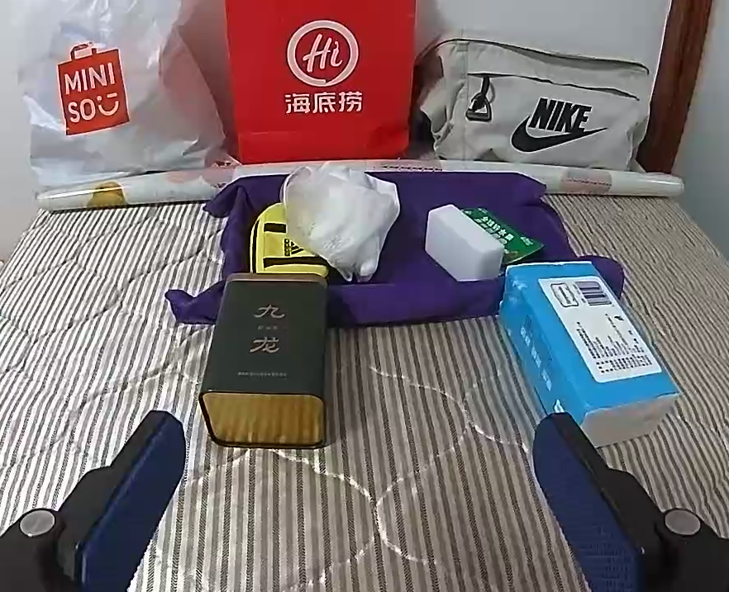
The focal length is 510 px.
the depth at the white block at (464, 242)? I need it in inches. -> about 17.9 inches
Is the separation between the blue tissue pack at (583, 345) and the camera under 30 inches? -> yes
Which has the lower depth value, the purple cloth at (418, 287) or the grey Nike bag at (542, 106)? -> the purple cloth
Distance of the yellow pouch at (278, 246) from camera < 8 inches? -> no
